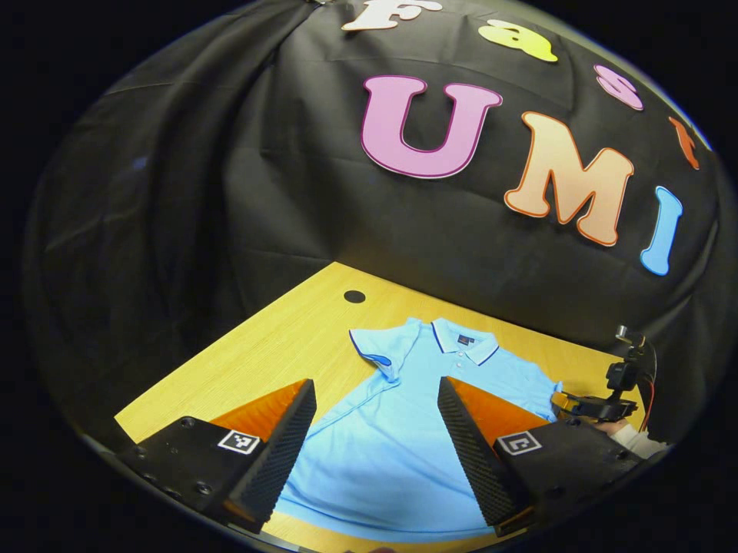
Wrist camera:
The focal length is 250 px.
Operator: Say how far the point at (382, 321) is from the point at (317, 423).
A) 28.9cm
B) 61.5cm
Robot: A) 28.9cm
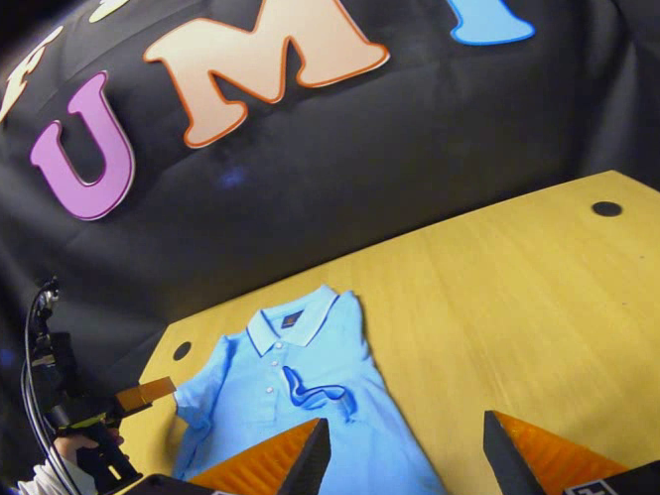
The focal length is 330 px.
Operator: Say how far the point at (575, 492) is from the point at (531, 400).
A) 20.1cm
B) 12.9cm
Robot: A) 20.1cm
